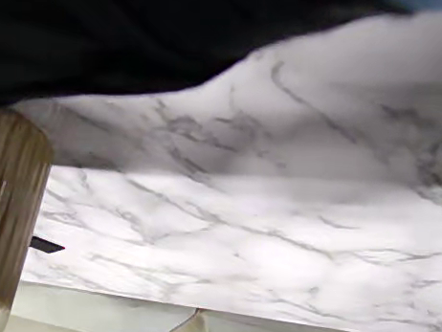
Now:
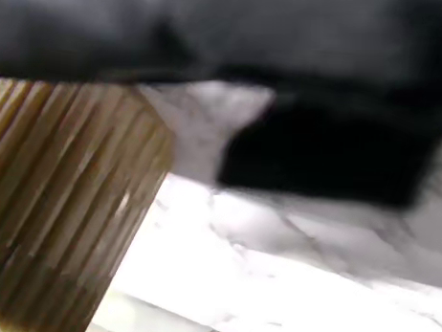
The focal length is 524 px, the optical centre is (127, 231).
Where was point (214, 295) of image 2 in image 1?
[147, 268]
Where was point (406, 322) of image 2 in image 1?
[268, 245]
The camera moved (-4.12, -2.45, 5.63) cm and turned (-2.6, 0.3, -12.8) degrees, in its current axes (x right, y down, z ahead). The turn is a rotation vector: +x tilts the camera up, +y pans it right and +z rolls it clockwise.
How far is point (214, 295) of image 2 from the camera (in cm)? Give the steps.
In image 1: (147, 268)
Lens distortion: small
Without the rotation = (147, 268) rotated by (2.6, -0.3, 12.8) degrees = (138, 248)
Parallax in x = 138 - 214 = -76 px
Pixels from centre = 138 - 127 = 11 px
Depth = (focal length * move right - pixels from centre * move ahead) / parallax = (524 * (-4.12) - 11 * 5.63) / (-76) = (-2158.88 - 61.93) / (-76) = -2220.81 / (-76) = 29.2 cm
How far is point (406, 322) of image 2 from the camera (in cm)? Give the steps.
In image 1: (268, 245)
Lens distortion: small
Without the rotation = (268, 245) rotated by (2.6, -0.3, 12.8) degrees = (261, 252)
Parallax in x = 261 - 406 = -145 px
Pixels from centre = 261 - 127 = 134 px
Depth = (focal length * move right - pixels from centre * move ahead) / parallax = (524 * (-4.12) - 134 * 5.63) / (-145) = (-2158.88 - 754.42) / (-145) = -2913.3 / (-145) = 20.1 cm
